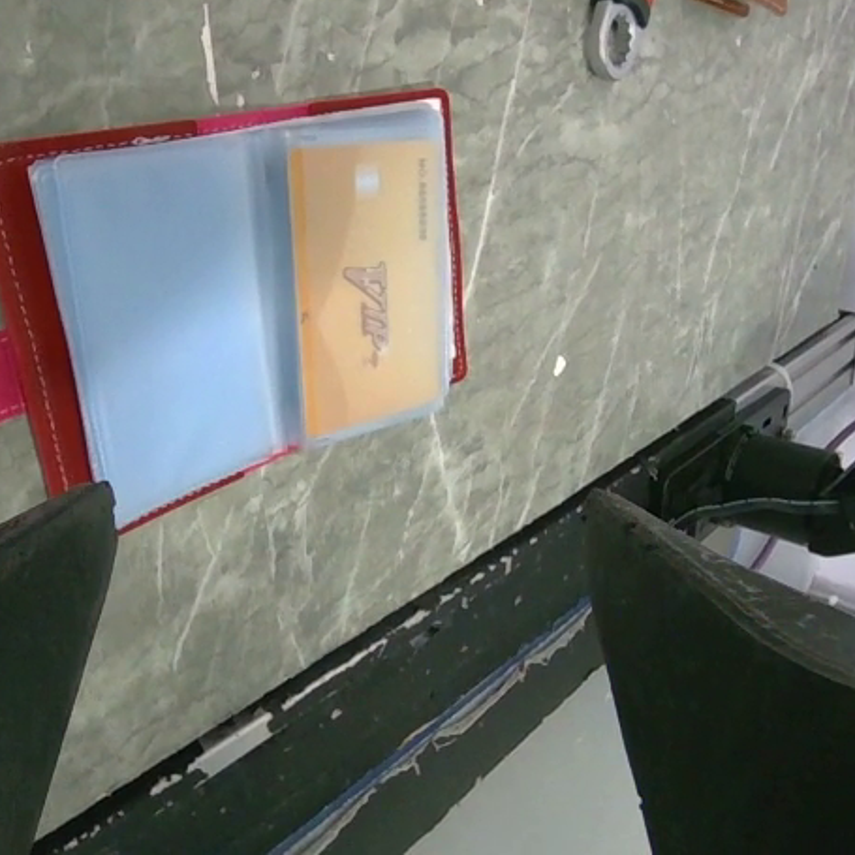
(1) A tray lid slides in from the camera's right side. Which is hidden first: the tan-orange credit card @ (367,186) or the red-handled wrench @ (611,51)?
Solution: The red-handled wrench.
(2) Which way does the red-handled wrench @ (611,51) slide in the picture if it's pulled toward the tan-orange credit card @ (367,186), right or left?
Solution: Left.
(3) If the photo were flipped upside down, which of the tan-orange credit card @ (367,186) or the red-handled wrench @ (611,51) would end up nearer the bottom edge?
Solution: The red-handled wrench.
